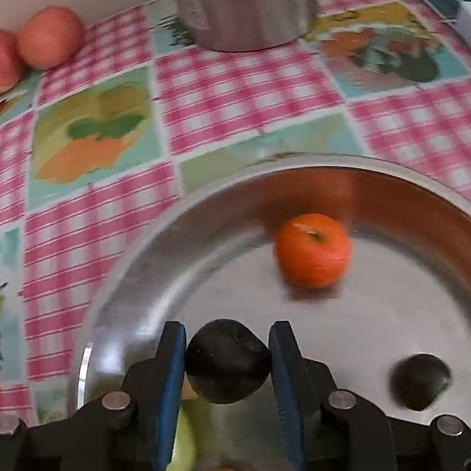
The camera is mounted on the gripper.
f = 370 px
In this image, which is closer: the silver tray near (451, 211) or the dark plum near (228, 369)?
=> the dark plum
